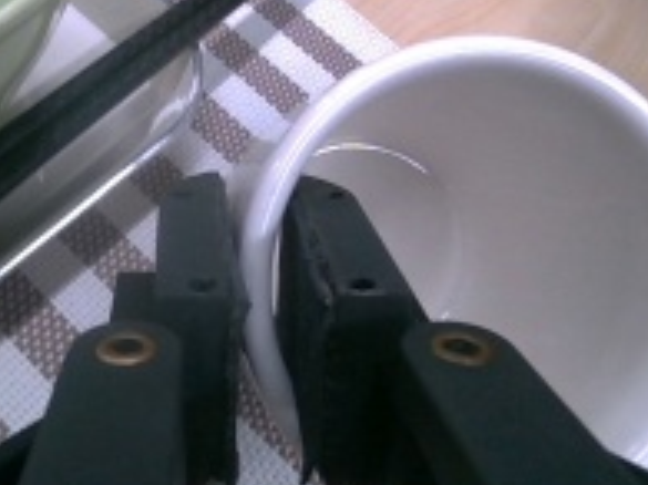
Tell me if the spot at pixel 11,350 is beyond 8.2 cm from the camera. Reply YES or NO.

YES

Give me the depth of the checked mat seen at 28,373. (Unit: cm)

13.6

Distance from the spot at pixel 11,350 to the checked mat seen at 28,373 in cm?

0.6

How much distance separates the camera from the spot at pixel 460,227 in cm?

17.5

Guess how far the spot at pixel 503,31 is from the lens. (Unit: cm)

23.9

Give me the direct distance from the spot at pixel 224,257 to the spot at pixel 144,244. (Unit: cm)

7.8

